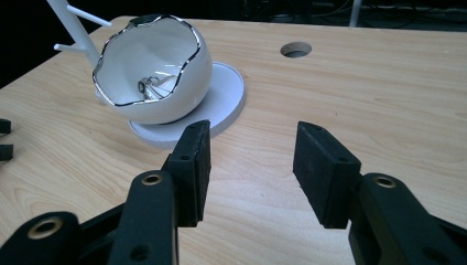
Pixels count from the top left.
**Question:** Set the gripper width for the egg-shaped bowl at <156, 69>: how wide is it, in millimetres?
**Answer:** Approximately 140 millimetres.

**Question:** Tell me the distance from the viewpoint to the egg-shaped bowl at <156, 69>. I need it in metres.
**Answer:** Looks like 0.330 metres.

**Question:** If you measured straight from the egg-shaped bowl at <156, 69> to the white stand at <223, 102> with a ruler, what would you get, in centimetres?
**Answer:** It comes to 10.6 centimetres.

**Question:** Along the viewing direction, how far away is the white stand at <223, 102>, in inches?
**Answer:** Depth: 12.2 inches.

